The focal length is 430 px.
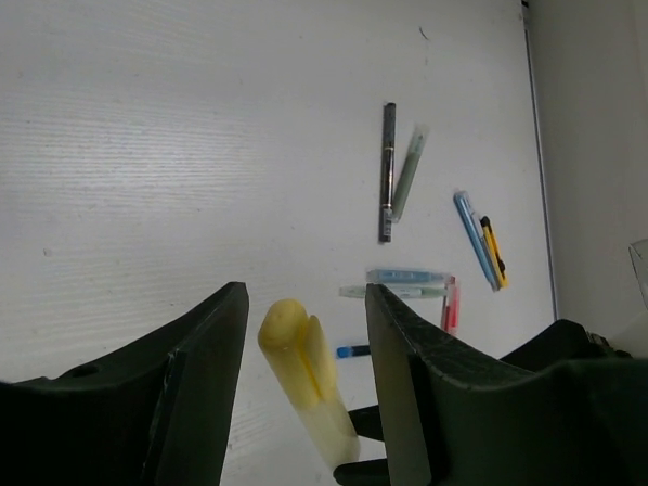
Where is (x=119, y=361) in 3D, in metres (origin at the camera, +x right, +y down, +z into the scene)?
(-0.039, 0.023, 0.080)

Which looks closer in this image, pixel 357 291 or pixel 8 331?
pixel 8 331

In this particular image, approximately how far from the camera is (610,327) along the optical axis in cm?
65.6

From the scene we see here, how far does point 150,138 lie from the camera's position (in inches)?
11.01

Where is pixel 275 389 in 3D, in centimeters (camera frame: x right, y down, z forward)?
(-3.7, 11.4, 32.7)

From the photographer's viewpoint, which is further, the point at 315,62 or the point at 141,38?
the point at 315,62

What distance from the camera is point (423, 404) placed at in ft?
0.218

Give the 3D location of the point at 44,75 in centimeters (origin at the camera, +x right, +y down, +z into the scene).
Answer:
(-16.3, -9.8, 24.4)

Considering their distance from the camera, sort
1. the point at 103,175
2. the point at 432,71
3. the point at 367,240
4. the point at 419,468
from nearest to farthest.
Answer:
1. the point at 419,468
2. the point at 103,175
3. the point at 367,240
4. the point at 432,71

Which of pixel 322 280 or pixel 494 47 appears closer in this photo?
pixel 322 280

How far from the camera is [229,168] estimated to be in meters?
0.315

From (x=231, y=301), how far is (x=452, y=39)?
509 millimetres

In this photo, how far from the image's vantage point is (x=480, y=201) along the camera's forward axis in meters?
0.531

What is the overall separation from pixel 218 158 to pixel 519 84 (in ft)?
1.680

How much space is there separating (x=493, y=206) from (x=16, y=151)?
0.503m

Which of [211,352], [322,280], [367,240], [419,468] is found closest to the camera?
[419,468]

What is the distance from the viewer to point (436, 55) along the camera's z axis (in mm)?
493

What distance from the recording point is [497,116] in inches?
22.60

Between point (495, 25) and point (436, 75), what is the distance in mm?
186

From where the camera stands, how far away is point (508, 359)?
196mm

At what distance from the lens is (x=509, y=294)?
56.1 centimetres

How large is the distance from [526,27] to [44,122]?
0.684 metres

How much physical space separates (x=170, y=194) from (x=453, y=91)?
37.3cm
